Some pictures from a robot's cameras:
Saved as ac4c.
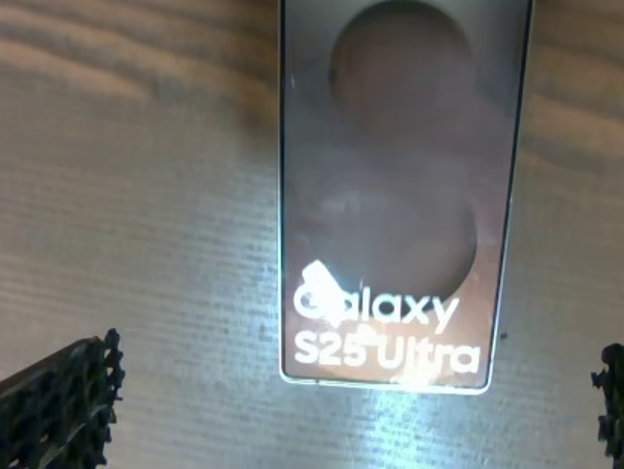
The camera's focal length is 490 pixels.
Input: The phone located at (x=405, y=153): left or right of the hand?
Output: right
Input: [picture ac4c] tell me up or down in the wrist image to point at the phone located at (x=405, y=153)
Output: up
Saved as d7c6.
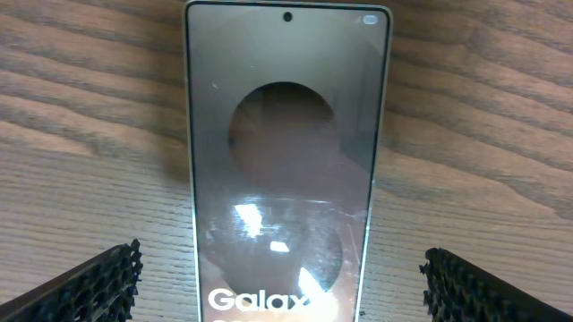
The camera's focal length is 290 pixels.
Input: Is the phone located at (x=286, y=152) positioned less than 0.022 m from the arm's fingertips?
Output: no
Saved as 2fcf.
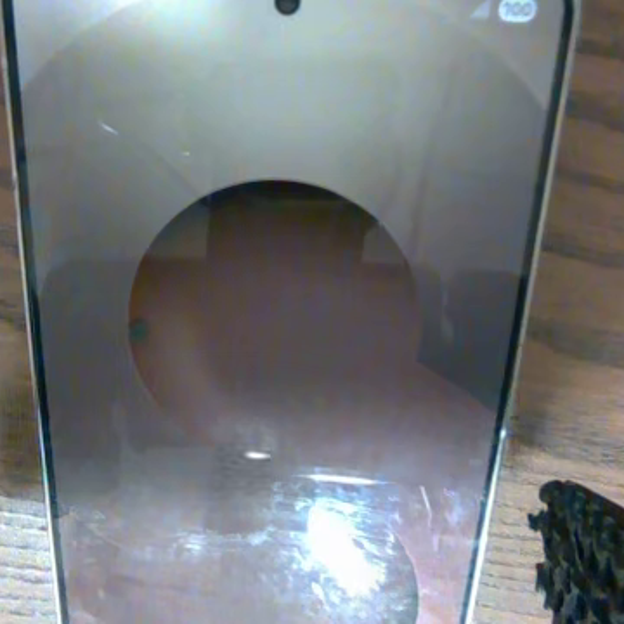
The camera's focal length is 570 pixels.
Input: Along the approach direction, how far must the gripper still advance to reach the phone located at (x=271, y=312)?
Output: approximately 0.013 m
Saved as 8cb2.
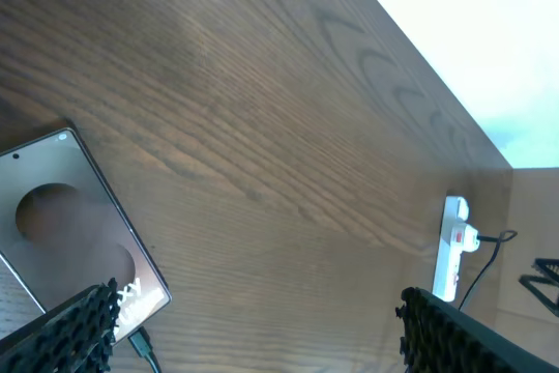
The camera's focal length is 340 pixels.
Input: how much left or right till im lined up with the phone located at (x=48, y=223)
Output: 0.151 m left
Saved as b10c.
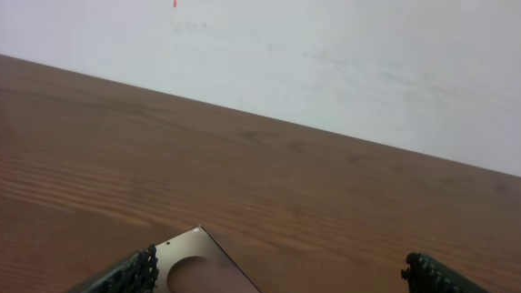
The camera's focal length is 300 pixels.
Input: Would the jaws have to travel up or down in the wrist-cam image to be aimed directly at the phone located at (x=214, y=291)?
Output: down
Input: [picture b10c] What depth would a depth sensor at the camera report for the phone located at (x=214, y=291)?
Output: approximately 0.249 m
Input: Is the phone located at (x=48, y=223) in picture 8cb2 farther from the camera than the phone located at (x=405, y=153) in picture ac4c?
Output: yes
